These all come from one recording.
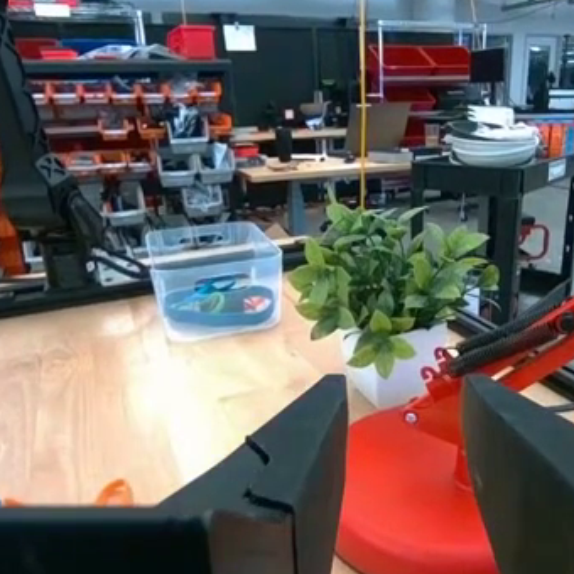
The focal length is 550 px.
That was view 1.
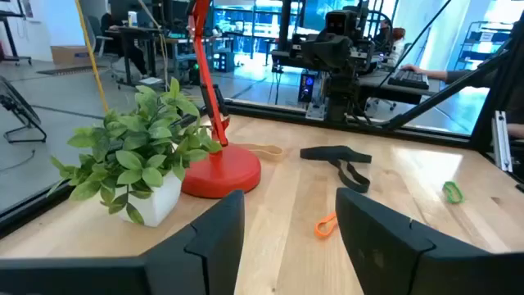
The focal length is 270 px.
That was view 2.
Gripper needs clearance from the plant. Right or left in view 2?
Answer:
Right.
